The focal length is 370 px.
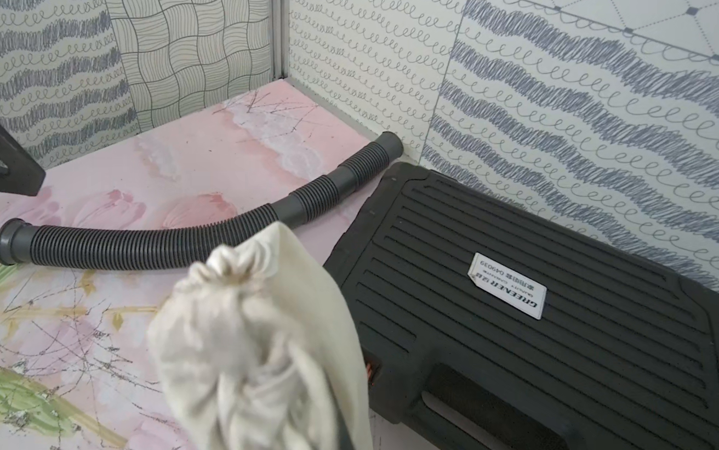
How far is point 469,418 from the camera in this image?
37.4 cm

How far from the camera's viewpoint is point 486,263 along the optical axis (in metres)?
0.43

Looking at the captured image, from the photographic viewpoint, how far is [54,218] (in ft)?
1.49

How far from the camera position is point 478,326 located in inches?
14.99

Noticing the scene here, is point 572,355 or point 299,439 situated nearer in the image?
point 299,439

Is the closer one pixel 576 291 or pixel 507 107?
pixel 576 291

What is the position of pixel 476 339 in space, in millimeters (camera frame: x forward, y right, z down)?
(372, 100, 93)

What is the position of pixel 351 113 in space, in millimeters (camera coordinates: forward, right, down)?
(728, -19, -210)

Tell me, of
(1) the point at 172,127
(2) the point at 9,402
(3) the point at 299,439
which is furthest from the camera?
(1) the point at 172,127

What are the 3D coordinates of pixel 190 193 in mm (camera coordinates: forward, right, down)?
(525, -258, -44)

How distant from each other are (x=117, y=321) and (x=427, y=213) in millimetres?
379

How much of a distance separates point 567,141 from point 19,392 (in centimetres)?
65.5

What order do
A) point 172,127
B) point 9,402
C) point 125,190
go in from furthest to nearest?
point 172,127 > point 125,190 > point 9,402

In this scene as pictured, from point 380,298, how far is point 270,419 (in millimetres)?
307

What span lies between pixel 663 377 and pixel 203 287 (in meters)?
0.43

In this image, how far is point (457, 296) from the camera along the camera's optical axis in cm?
39.8

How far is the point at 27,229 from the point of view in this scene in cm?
38.6

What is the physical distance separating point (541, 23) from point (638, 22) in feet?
0.28

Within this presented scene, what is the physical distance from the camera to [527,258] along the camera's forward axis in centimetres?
44.3

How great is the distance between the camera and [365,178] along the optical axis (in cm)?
56.0

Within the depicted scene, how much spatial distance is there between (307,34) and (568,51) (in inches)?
18.35

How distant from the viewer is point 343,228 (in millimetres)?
530

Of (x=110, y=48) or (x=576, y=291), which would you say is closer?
(x=576, y=291)
